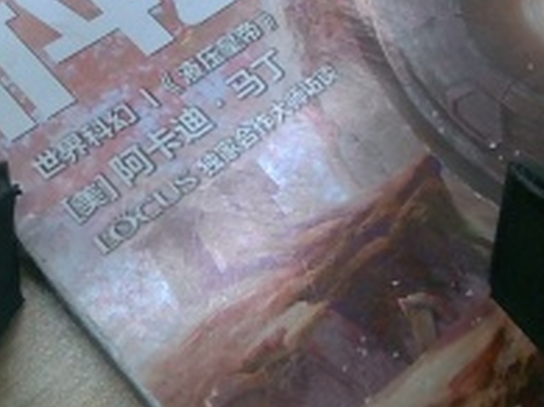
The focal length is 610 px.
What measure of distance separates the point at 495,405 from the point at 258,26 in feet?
0.25

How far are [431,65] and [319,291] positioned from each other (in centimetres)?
5.4

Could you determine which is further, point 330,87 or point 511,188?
point 330,87

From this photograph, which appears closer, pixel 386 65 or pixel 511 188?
pixel 511 188

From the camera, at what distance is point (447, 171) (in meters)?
0.11

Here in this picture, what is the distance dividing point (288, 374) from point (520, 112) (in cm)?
6.9

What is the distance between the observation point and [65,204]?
9.3 cm

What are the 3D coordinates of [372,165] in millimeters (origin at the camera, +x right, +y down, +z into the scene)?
(17, -7, 107)

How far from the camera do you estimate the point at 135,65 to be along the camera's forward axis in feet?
0.35

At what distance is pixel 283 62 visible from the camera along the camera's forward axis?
114 millimetres

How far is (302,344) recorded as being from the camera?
0.09m

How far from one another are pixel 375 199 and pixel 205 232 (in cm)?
3.0

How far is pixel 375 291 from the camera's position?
99 mm

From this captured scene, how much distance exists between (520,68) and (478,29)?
1.2 centimetres

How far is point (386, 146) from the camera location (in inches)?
4.31

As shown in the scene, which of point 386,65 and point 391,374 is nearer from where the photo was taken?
point 391,374

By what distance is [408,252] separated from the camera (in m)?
0.10

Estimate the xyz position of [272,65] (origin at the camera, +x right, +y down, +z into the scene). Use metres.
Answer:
(0.000, -0.026, 0.113)

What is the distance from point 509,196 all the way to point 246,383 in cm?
4.5

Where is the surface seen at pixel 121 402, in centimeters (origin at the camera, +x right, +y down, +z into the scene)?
(-2.5, 3.3, 9.9)

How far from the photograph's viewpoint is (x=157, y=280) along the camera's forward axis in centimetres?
9.1
